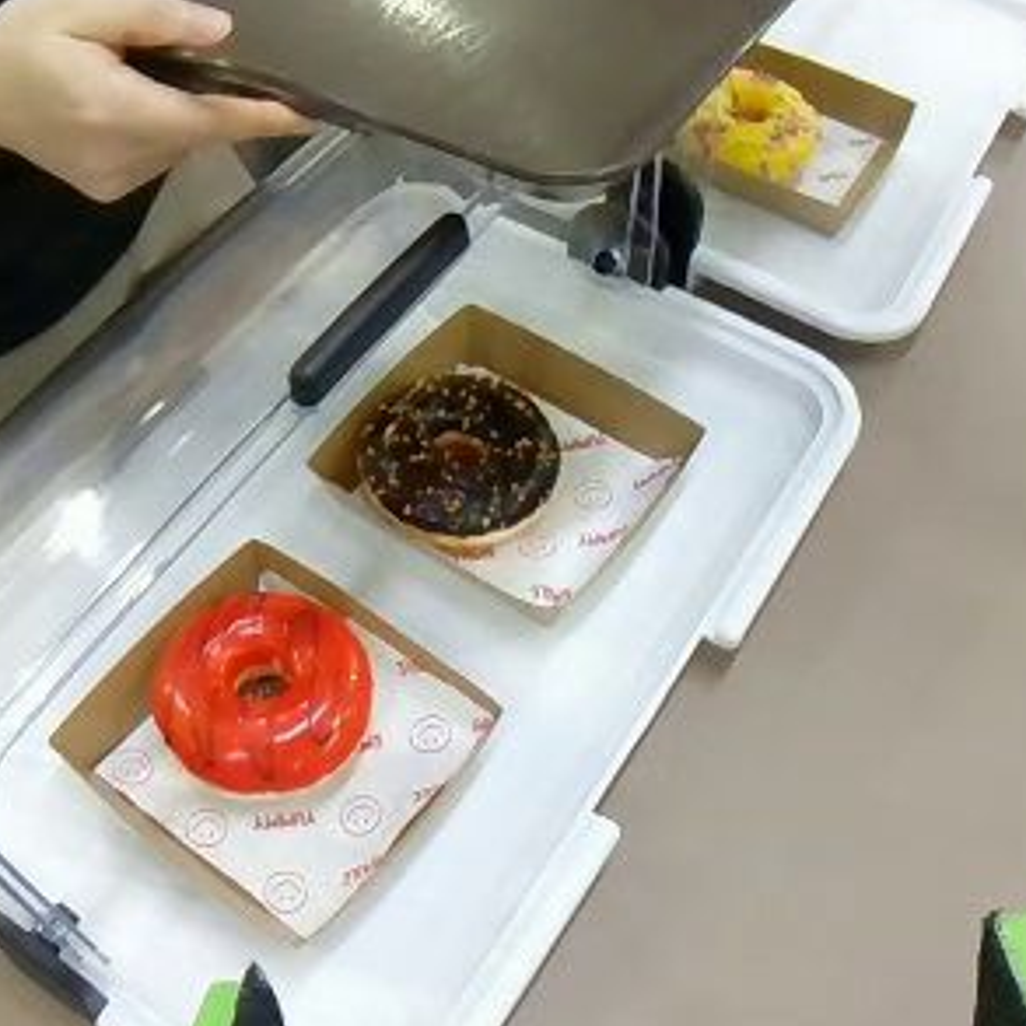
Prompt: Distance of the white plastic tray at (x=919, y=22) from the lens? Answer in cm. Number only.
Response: 84.0

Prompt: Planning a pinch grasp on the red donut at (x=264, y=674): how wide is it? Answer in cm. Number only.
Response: 8.8

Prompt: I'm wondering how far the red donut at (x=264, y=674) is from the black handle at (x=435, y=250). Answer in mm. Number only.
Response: 195

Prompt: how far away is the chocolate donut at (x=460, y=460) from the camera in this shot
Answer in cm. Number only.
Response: 58.4

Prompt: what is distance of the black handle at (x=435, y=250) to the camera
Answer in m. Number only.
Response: 0.417

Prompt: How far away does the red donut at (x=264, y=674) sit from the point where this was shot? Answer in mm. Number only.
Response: 517

